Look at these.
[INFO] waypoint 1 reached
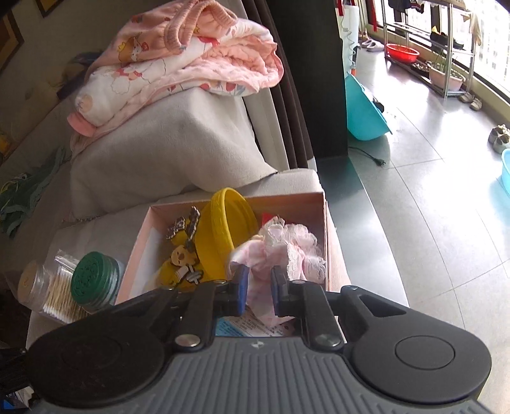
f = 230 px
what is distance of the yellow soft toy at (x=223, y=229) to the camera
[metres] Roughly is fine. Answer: 0.17m
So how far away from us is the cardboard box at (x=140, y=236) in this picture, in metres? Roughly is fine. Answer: 0.24m
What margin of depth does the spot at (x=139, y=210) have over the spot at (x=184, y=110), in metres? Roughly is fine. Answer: 0.10m
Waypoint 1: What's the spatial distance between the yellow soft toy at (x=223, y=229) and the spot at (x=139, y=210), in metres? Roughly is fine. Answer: 0.25m
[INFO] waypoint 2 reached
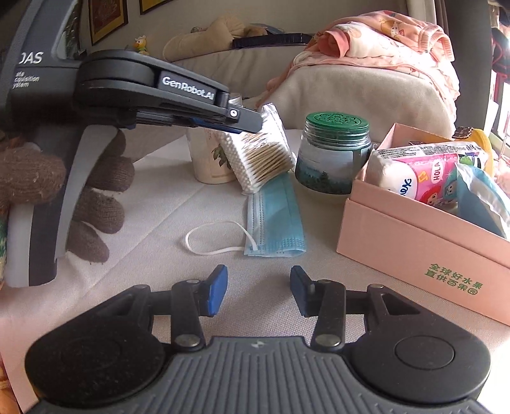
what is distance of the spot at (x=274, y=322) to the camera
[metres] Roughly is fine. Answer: 0.14m
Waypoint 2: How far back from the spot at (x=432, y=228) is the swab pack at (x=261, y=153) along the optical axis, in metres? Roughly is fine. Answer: 0.14m
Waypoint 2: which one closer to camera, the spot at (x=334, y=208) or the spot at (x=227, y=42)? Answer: the spot at (x=334, y=208)
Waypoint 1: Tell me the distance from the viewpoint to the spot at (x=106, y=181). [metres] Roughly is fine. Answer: 0.31m
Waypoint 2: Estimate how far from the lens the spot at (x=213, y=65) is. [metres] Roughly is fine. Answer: 1.02m
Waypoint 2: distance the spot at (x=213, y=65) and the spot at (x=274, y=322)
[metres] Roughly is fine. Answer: 1.23m
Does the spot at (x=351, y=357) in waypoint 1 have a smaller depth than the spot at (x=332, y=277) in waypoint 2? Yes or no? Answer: yes
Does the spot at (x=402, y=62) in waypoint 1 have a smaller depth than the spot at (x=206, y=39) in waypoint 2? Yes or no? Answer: no
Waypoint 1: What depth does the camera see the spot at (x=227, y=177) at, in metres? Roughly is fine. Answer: 0.28m
